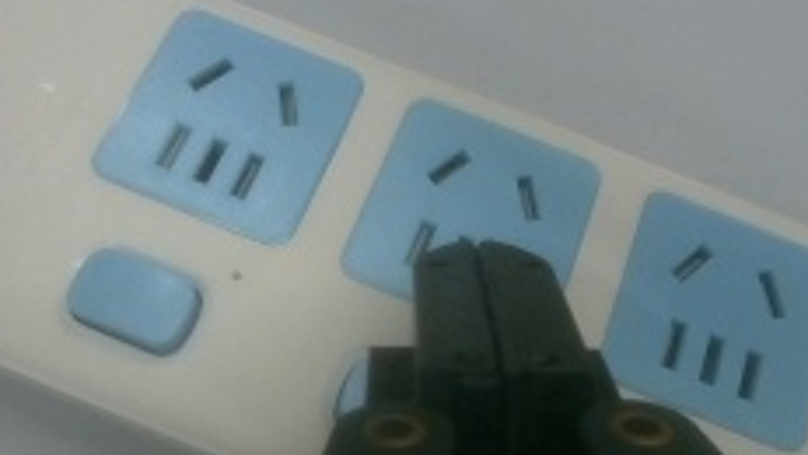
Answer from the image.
Query: With y measured upward from the image's bottom edge, which of the power strip or the blue switch comes first when sorting by y ascending?
Result: the blue switch
Query: Where should a robot be, left or right of the blue switch, to push it away from the side edge of the picture it's nearest?
Result: left
